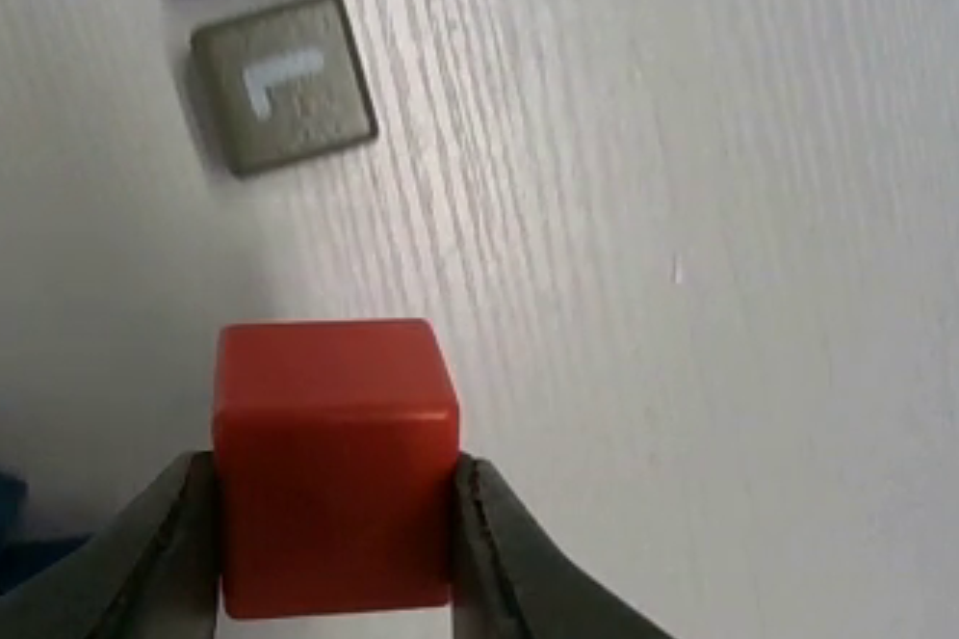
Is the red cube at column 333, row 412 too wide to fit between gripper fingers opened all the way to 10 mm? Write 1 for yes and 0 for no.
1
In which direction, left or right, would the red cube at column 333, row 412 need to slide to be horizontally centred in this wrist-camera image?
right
